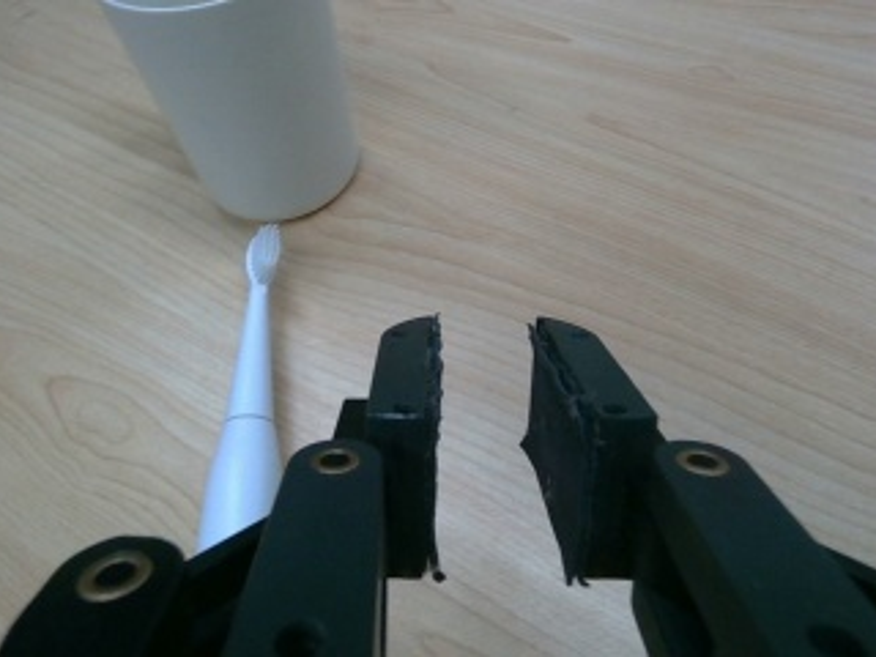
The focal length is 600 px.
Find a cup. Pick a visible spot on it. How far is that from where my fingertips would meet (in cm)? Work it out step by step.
Where the fingertips would meet: at (481, 362), depth: about 11.2 cm
Cup: at (236, 58), depth: about 19.1 cm
Ahead = object depth - fingertip depth = 19.1 - 11.2 = 7.9 cm
Right of the fingertips: about -7.2 cm
Down from the fingertips: about -9.3 cm
Straight-line distance = sqrt(ahead^2 + right^2 + down^2) = sqrt(7.9^2 + (-7.2)^2 + (-9.3)^2) = 14.2 cm
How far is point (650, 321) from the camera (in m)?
0.215
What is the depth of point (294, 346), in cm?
22.2
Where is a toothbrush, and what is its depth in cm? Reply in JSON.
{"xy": [247, 461], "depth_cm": 17.7}
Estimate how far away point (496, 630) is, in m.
0.164
